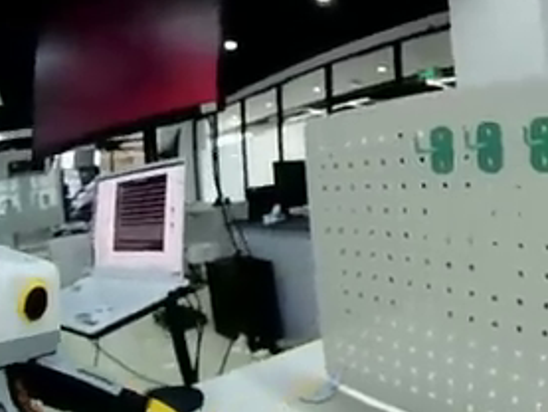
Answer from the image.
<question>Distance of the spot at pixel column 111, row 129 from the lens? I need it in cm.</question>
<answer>77.8</answer>
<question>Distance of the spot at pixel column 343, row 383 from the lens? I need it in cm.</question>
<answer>53.7</answer>
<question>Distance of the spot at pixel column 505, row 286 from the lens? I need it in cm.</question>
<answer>31.9</answer>
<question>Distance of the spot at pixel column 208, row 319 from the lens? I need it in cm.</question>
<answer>335.5</answer>
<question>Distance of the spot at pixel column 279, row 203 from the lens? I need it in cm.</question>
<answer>299.1</answer>
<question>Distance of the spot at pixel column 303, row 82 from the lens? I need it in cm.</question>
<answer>521.3</answer>
